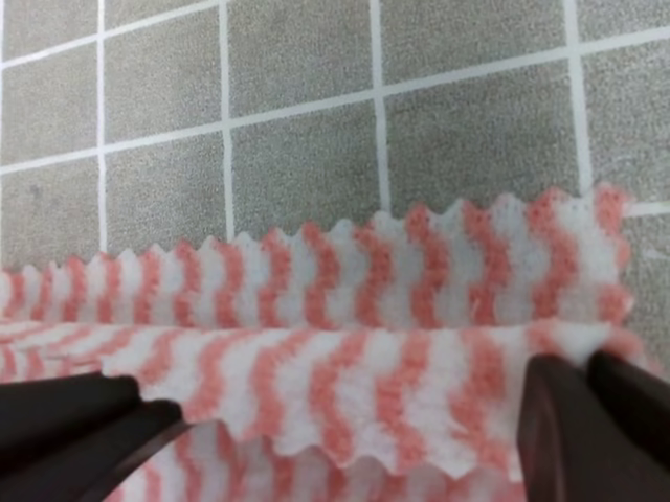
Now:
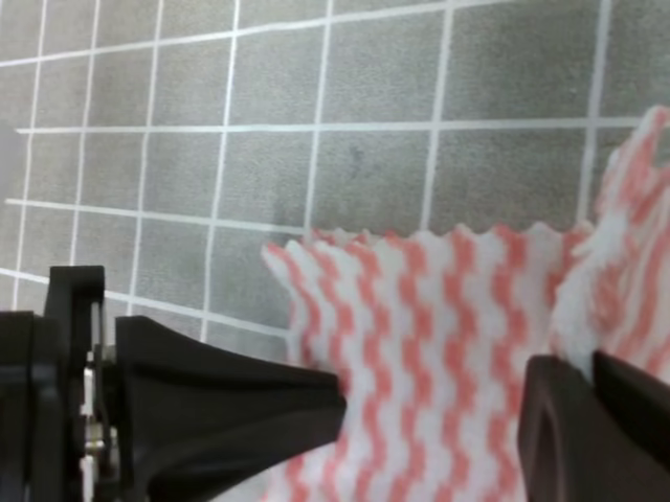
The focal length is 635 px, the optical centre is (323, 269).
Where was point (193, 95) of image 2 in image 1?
out of view
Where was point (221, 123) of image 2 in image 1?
out of view
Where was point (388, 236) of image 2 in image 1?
[71, 267]
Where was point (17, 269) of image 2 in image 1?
out of view
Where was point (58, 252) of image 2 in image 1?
out of view
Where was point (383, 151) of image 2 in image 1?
[59, 183]
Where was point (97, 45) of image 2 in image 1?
out of view
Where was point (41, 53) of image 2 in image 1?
out of view
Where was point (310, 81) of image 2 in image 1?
out of view
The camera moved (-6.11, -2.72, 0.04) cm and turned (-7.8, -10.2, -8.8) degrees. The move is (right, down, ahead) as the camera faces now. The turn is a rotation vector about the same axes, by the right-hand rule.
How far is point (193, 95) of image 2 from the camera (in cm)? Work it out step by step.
In image 1: out of view, so can't triangulate
Estimated depth: about 26.9 cm
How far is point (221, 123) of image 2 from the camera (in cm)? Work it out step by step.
In image 1: out of view, so can't triangulate
Estimated depth: about 25.9 cm
